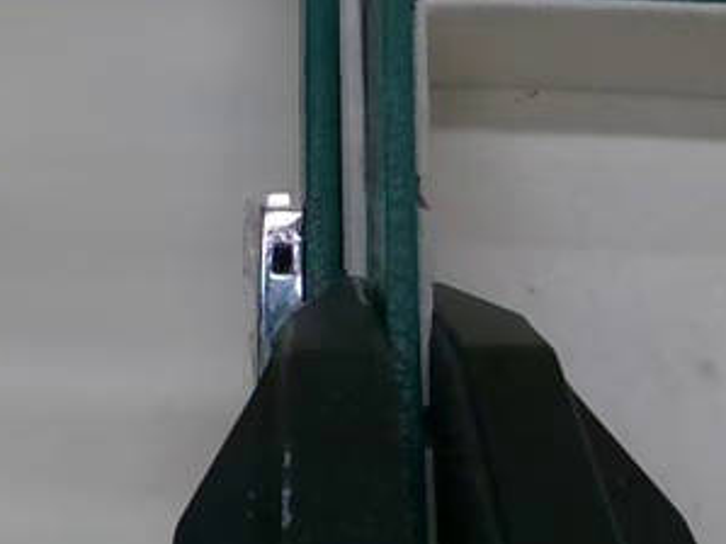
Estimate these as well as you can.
In the depth comparison of the spot at 404,144 and the spot at 304,528, the closer one is the spot at 304,528.
Relative to the camera, the spot at 637,171 is deeper than the spot at 336,372 by 0.050 m.
Measured point to point, the spot at 304,528 and the spot at 404,144 are 0.046 m apart.
In this image, the depth of the spot at 581,13 is roughly 0.107 m.
The distance from the camera to the spot at 642,93 is 0.123 m.
